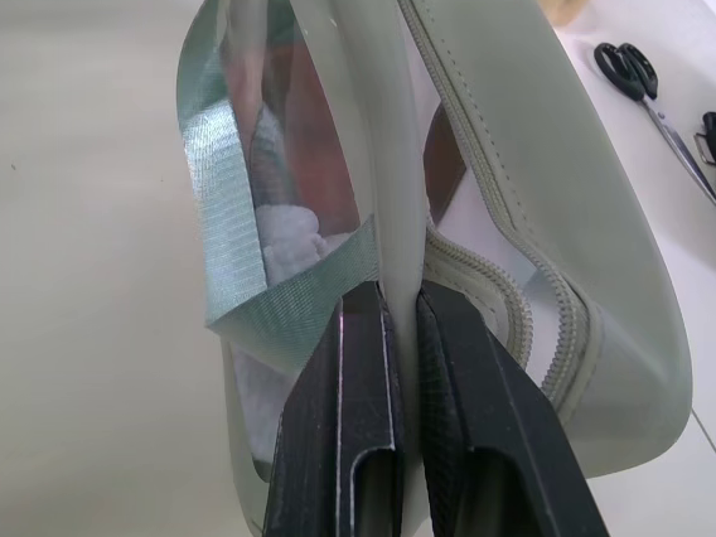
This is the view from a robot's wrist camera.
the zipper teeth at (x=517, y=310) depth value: 3.6 in
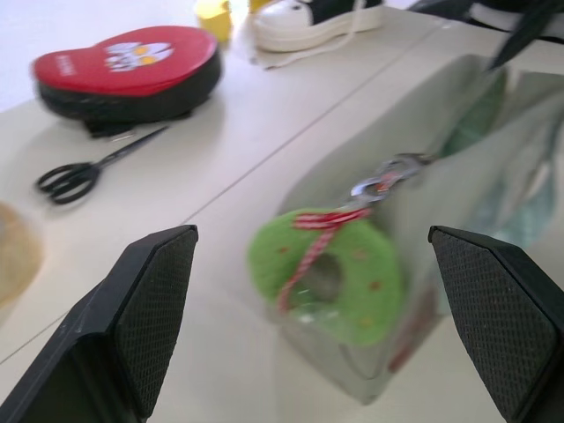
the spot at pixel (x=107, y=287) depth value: 2.5 in
